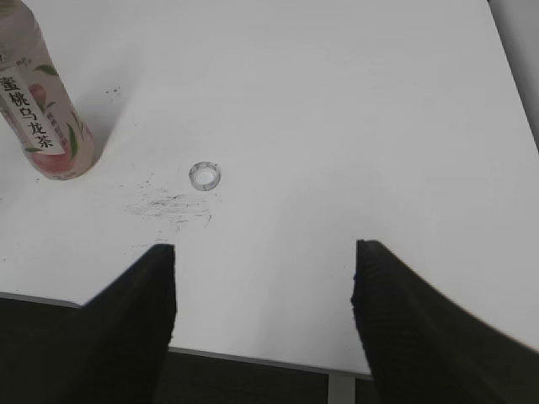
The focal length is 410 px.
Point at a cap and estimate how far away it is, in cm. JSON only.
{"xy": [205, 174], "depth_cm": 43.7}
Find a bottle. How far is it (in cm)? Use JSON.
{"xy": [43, 110], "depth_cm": 36.3}
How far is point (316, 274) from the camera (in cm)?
37.2
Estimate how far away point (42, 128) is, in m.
0.38
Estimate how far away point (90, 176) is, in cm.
43.4
